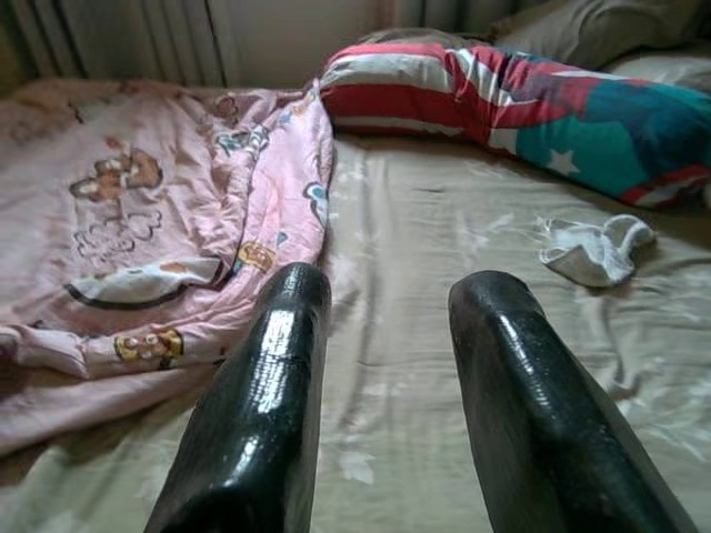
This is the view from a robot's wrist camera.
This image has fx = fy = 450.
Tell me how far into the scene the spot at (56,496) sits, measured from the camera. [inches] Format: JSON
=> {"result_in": 16.0}
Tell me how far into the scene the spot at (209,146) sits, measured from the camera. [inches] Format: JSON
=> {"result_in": 39.1}
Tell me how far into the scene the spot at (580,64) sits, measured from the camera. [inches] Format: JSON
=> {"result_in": 41.6}
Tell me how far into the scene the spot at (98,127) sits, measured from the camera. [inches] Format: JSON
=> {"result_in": 42.1}
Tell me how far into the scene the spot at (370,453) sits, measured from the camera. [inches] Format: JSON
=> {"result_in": 17.6}
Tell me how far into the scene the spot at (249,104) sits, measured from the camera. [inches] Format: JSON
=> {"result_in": 45.0}
